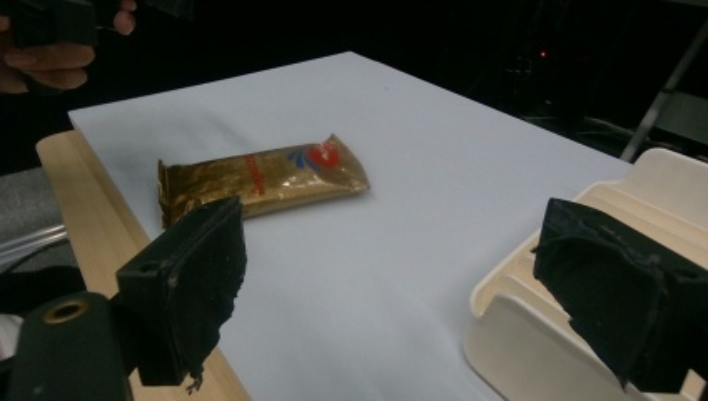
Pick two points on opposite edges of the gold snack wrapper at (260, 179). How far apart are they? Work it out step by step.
Physical span ≈ 19.1 cm
Edge pixels: (160, 195), (359, 165)
Apparent span = √((359 - 160)² + (195 - 165)²) = 201 px
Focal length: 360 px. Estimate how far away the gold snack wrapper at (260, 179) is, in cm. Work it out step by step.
Distance from the camera = focal length × physical span / apparent span = 360 × 19.1 / 201 = 34.2 cm
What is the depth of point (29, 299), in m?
0.351
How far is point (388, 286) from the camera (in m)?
0.284
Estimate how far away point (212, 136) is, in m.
0.455
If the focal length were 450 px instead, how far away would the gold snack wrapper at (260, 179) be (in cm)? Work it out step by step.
Distance from the camera = focal length × physical span / apparent span = 450 × 19.1 / 201 = 42.8 cm
